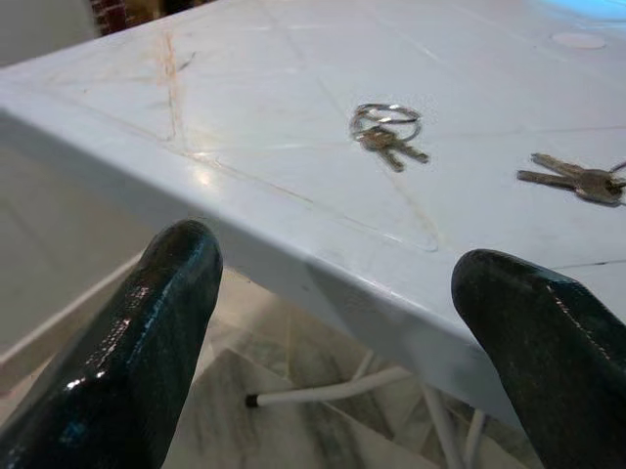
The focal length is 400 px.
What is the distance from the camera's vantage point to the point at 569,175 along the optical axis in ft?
0.710

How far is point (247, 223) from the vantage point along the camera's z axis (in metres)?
0.193

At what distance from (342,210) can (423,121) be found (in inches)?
4.10

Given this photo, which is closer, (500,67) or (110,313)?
(110,313)

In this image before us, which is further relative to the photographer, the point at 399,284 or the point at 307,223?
the point at 307,223

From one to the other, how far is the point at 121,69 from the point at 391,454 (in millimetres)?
809

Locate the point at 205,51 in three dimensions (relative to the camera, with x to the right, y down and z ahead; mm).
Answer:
(-97, -163, 354)

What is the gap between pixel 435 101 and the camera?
0.920 feet

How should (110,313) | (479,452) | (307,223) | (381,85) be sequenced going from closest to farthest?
(110,313), (307,223), (381,85), (479,452)

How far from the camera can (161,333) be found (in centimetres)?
6.5

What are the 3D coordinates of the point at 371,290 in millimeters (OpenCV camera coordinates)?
(23, 23, 164)

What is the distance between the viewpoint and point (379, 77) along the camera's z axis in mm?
310

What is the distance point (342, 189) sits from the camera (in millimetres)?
211

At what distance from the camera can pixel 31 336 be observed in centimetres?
87.2

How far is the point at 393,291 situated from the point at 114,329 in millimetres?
120

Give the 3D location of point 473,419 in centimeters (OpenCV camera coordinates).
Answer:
(30.1, 35.0, 74.5)

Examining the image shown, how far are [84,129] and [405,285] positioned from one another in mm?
226

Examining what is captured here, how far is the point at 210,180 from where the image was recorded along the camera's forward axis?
0.714 feet

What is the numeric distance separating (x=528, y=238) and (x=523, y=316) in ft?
0.409

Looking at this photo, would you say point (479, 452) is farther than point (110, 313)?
Yes

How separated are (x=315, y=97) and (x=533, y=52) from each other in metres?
0.217

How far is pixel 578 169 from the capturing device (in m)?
0.218

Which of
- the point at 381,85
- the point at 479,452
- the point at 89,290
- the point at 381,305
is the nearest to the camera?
the point at 381,305
